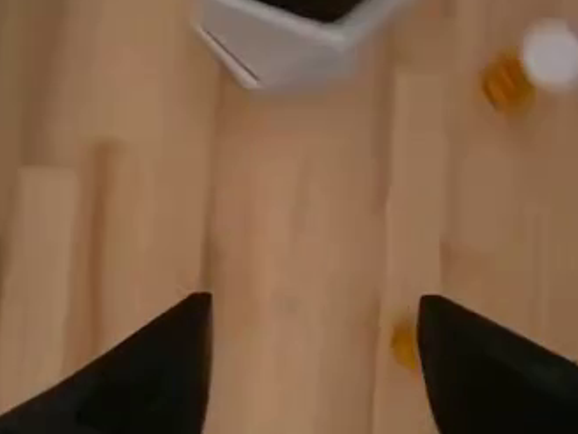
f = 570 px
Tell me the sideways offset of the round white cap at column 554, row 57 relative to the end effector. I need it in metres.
right: 0.187 metres
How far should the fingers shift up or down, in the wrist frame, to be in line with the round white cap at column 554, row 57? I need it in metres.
up: 0.032 metres
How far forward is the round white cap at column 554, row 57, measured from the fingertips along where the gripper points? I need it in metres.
about 0.320 metres
